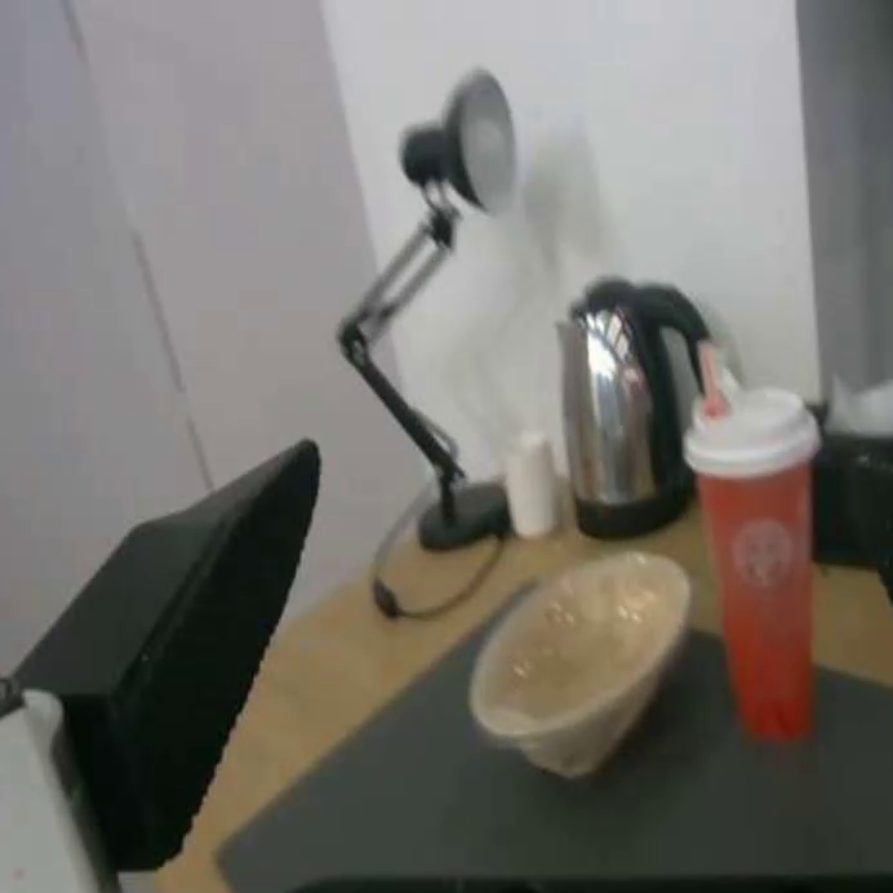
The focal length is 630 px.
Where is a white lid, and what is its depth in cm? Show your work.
Position in the image: (765, 434)
Endpoints: (693, 415), (813, 455)
Apparent size = √((813 − 693)² + (455 − 415)²) = 126 px
Actual size ≈ 8.3 cm
Distance = focal length × actual size ÷ apparent size = 630 × 8.3 ÷ 126 = 41.5 cm
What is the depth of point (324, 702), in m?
0.65
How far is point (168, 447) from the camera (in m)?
1.14
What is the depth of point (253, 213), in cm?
112.2
